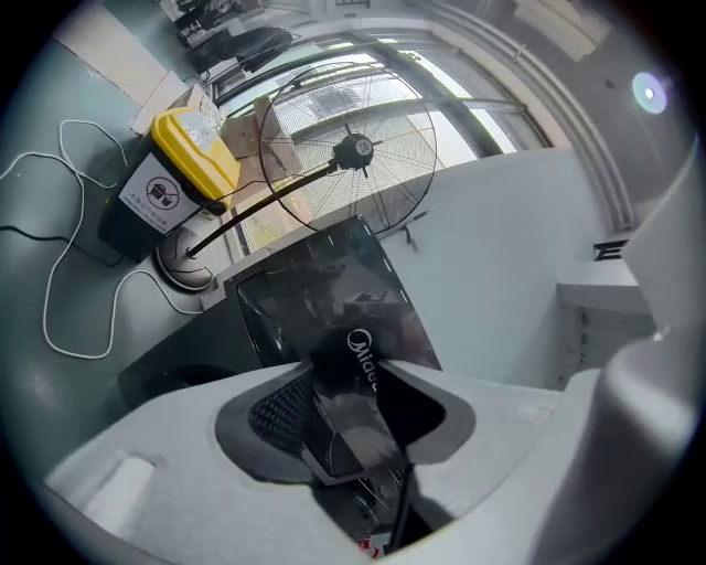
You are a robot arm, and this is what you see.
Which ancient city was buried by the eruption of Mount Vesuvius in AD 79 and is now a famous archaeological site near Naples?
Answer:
The city was Pompeii.
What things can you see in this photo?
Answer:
I can see a bin with a yellow lid, a round fan, a glossy black appliance, cables on a green floor, cardboard boxes and windows.
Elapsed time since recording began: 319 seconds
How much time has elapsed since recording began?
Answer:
319 seconds have elapsed since recording began.
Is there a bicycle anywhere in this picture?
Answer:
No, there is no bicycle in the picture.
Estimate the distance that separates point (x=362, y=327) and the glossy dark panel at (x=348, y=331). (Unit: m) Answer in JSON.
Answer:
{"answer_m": 0.010}
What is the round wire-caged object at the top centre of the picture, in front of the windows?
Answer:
It is an electric fan on a stand.
